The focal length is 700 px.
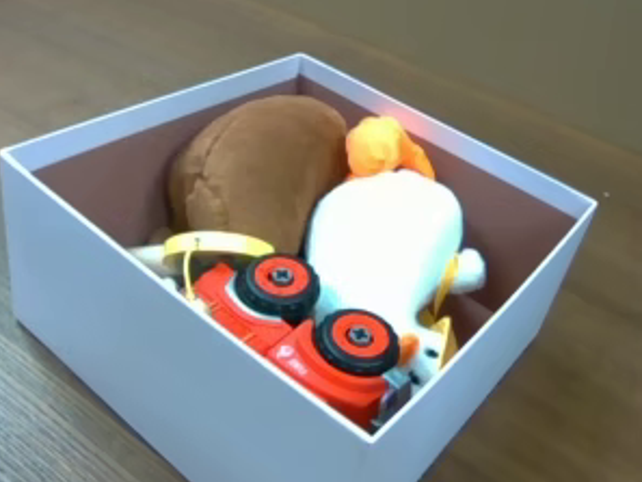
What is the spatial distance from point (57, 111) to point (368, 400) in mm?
339

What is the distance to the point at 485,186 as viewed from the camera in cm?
36.1

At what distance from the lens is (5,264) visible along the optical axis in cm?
36.3

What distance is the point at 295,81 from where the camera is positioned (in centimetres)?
40.4

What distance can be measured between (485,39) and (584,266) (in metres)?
0.267

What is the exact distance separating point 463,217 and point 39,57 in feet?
1.203

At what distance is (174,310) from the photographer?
23.6cm

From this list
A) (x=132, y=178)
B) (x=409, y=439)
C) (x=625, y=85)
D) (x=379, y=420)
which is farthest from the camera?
(x=625, y=85)

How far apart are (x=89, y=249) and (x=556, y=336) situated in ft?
0.840

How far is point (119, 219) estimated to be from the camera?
0.349 meters

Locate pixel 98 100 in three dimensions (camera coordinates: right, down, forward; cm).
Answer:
(-16.2, -10.3, 51.0)

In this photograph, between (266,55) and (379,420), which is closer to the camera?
(379,420)

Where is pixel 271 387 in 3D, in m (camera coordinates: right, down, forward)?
(-0.015, 0.044, 0.217)

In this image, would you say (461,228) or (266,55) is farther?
(266,55)

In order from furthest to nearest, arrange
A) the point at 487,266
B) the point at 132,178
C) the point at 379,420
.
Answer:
the point at 487,266, the point at 132,178, the point at 379,420

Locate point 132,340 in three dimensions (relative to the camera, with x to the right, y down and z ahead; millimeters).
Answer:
(-69, 36, 265)

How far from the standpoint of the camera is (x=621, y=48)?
563 mm

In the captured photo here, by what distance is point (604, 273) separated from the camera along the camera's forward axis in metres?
0.443

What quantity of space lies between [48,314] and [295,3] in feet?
1.630

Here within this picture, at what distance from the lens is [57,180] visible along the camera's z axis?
306mm

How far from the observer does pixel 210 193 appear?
1.085 feet

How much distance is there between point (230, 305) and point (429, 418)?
0.089 m

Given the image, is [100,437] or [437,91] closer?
[100,437]
